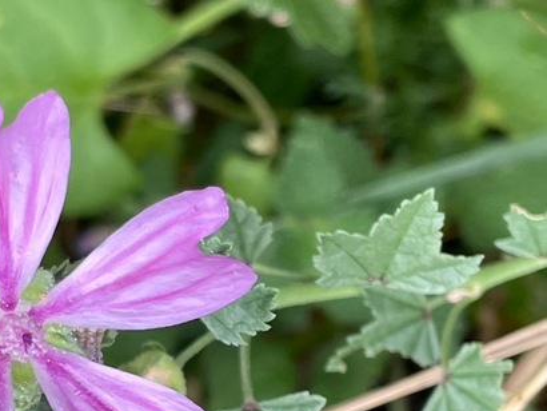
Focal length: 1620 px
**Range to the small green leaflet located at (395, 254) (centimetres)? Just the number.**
19.7

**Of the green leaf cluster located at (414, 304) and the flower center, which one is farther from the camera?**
green leaf cluster

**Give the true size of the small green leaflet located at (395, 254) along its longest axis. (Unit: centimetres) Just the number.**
2.0

